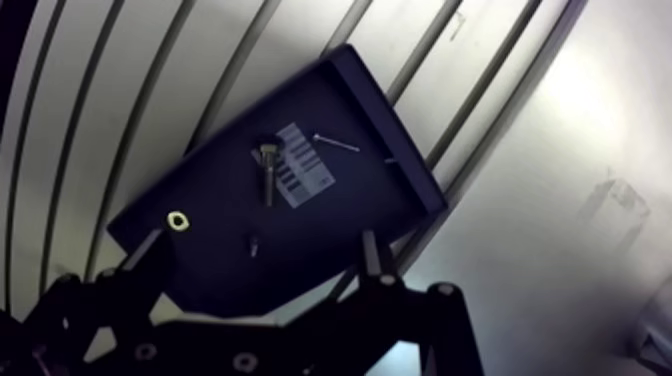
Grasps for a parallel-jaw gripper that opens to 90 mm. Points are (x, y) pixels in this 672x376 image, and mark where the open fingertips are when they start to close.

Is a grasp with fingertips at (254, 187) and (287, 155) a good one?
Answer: No

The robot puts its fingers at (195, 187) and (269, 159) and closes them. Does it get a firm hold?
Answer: No

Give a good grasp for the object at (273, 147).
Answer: [[246, 171], [295, 172]]

